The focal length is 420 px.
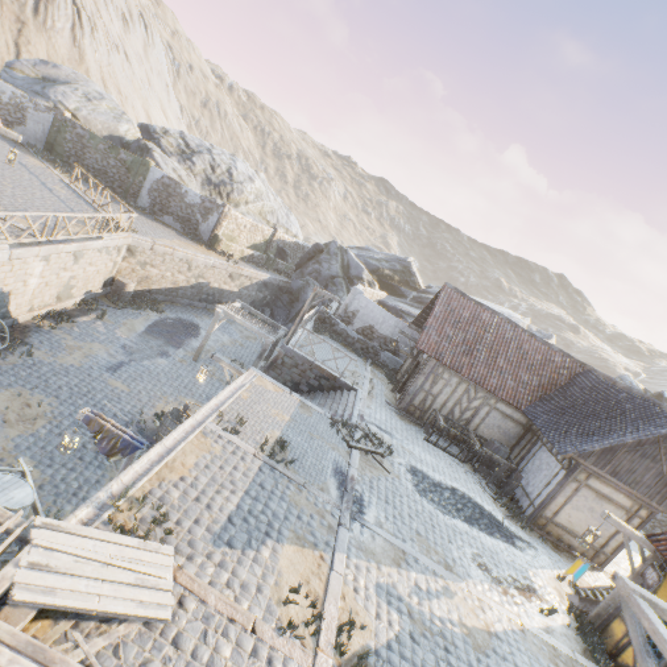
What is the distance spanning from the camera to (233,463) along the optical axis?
9.41 metres

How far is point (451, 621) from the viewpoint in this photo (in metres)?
8.78

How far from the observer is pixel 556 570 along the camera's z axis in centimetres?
1377

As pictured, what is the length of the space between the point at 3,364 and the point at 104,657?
11.7 m

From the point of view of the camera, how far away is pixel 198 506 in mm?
7654

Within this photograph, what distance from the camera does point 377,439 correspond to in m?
15.0

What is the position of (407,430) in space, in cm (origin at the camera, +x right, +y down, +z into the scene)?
(307, 412, 1796)

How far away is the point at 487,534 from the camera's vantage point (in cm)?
1329

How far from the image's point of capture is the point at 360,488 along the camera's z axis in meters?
11.5

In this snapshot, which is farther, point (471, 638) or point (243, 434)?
point (243, 434)

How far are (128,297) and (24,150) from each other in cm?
1359

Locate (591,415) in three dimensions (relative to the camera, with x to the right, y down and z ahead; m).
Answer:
(9.64, 3.14, 16.58)

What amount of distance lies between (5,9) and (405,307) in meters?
50.6

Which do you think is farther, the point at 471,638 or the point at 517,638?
the point at 517,638

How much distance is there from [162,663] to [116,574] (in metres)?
1.28

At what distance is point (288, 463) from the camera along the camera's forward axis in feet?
35.1

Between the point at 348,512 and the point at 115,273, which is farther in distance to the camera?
the point at 115,273

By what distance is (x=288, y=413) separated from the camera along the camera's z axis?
13270 millimetres

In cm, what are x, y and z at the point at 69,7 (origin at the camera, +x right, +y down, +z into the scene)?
(-3096, -3798, 4810)

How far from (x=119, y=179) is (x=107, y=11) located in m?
52.0

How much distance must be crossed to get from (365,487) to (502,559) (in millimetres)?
4622

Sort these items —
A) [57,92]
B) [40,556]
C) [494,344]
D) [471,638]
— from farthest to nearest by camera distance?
1. [57,92]
2. [494,344]
3. [471,638]
4. [40,556]

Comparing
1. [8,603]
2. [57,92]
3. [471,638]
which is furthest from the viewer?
[57,92]
